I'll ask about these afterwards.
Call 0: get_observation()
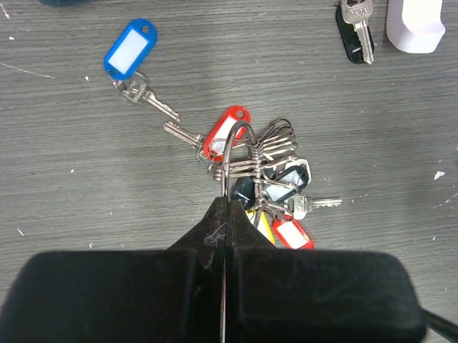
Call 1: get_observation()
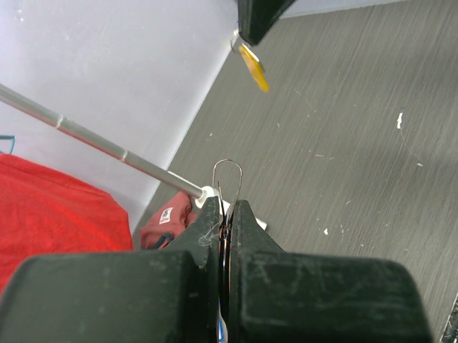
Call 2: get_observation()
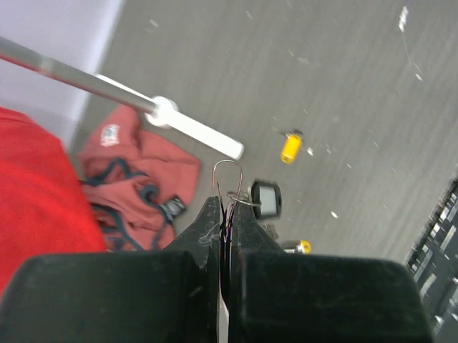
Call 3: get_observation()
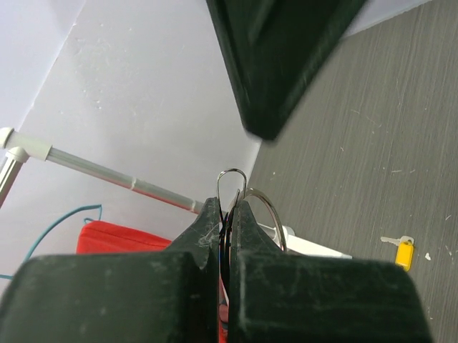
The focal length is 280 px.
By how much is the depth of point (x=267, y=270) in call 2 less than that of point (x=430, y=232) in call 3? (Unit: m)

0.384

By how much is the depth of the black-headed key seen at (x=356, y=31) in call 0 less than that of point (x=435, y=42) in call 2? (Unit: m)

0.183

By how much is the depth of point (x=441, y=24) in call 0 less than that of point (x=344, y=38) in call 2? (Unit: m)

0.242

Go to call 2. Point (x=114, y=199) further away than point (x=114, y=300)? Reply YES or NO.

YES

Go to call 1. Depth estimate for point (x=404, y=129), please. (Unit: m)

0.480

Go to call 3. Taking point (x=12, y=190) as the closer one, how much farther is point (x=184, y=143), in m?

0.192

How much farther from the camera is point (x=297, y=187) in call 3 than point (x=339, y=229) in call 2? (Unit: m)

0.246

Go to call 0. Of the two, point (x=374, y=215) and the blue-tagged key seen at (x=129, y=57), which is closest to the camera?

blue-tagged key seen at (x=129, y=57)

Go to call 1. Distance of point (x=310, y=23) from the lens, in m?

0.722

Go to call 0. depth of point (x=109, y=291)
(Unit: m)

0.032

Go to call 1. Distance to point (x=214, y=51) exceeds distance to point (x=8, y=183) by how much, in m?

0.412

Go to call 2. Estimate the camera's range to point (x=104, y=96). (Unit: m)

0.409

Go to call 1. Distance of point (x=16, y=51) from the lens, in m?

0.565

